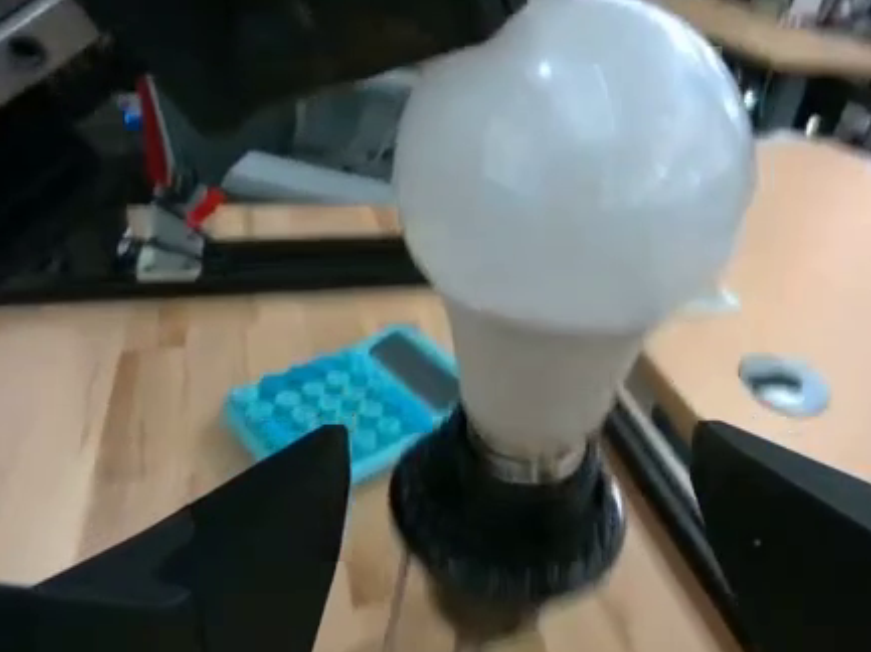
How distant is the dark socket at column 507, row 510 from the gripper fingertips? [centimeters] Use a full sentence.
The distance separating the dark socket at column 507, row 510 from the fingertips is 3.4 cm.
